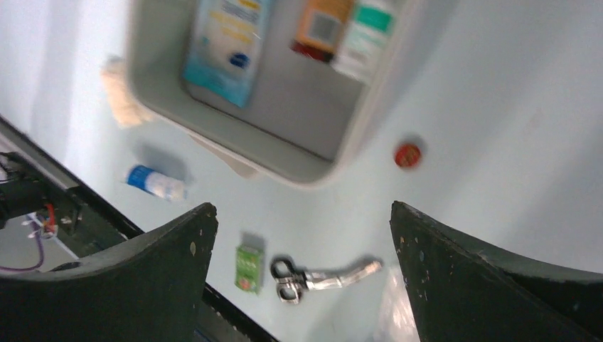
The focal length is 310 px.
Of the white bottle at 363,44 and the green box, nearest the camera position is the white bottle.
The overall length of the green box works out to 0.062 m.
